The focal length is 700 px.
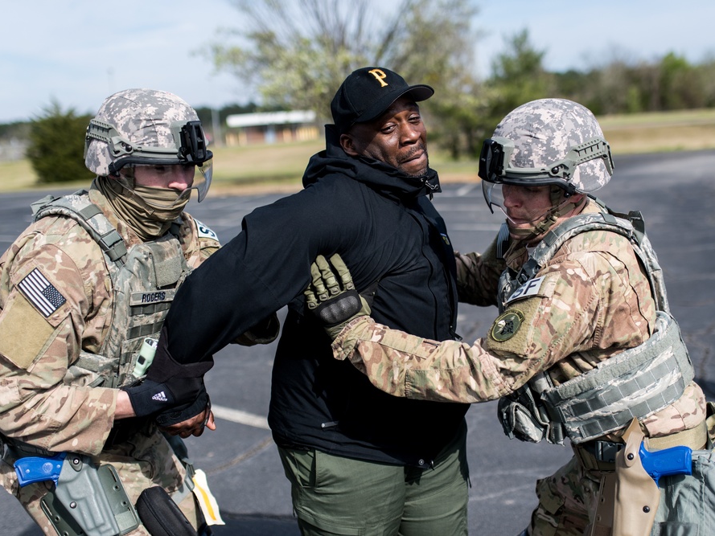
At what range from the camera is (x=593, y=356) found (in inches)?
87.6

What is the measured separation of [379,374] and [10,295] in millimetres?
1167

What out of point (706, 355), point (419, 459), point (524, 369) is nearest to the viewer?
point (524, 369)

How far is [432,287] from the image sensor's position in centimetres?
247

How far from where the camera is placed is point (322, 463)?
2.39m

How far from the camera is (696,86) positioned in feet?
187

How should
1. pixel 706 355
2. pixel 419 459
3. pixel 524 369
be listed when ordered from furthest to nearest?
pixel 706 355
pixel 419 459
pixel 524 369

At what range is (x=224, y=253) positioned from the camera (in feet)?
7.06

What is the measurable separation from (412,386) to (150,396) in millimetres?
869

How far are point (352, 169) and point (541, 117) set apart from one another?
2.14 ft

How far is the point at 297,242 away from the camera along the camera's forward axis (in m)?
2.13

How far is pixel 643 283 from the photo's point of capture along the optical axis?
222cm

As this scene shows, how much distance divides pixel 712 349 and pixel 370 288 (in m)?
4.48

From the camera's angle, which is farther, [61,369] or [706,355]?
[706,355]

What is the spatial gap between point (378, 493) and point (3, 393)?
125 centimetres

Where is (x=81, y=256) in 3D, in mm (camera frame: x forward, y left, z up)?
(2296, 889, 36)

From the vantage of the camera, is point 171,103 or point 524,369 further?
point 171,103

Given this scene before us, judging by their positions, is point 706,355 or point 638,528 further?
point 706,355

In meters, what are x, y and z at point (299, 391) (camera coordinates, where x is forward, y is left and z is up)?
(2.45, 0.20, -0.43)

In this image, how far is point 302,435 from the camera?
7.94ft

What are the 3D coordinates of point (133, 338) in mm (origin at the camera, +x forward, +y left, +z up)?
(2447, 770, -244)

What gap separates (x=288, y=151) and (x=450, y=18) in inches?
1016

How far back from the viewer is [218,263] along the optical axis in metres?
2.15
